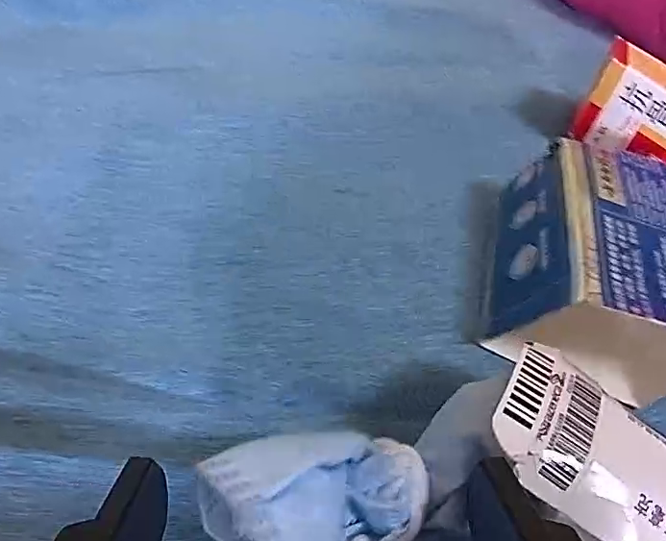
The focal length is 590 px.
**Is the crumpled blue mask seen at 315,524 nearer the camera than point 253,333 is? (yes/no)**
yes

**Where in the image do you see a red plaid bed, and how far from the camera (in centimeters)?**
not in view

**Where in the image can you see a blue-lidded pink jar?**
not found

